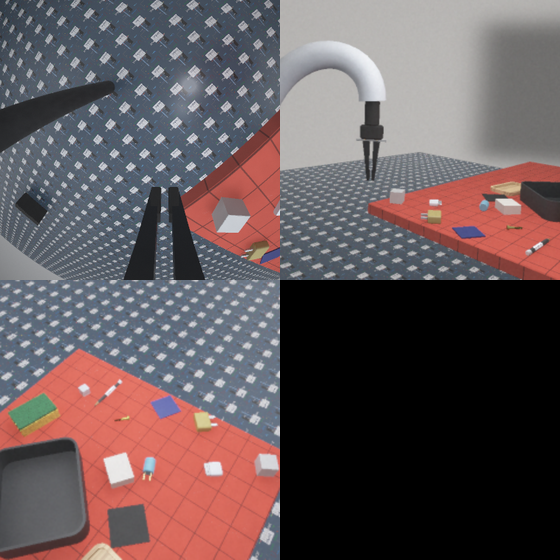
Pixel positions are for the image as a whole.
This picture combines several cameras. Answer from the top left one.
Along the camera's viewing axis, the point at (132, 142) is 1.19 metres out.
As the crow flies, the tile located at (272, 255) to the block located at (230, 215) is 0.28 metres.
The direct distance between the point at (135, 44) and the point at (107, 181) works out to 1.04 metres.
